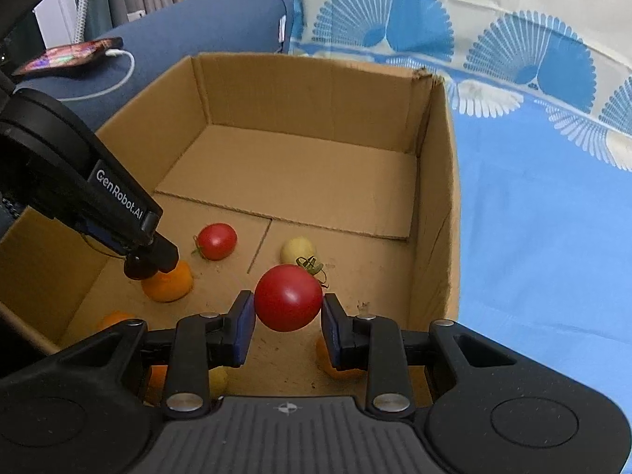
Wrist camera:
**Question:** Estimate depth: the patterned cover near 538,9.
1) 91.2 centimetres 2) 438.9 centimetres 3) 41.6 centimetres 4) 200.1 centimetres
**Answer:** 3

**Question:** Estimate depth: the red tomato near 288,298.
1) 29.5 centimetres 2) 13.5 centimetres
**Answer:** 2

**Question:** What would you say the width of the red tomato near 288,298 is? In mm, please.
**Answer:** 27 millimetres

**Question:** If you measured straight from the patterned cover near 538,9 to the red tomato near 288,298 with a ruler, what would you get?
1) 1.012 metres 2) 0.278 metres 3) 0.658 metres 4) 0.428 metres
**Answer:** 3

